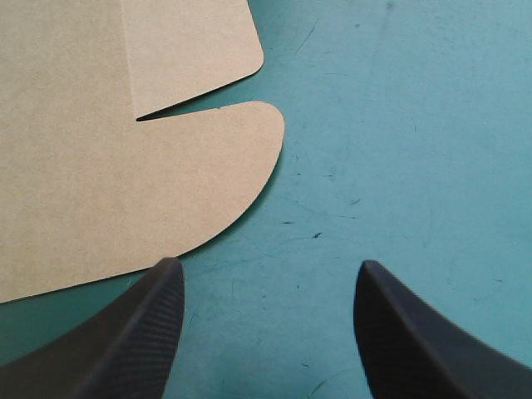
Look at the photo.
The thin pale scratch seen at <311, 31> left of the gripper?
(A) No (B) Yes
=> (A)
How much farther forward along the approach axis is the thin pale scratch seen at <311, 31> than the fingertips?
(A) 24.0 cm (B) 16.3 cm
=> (A)
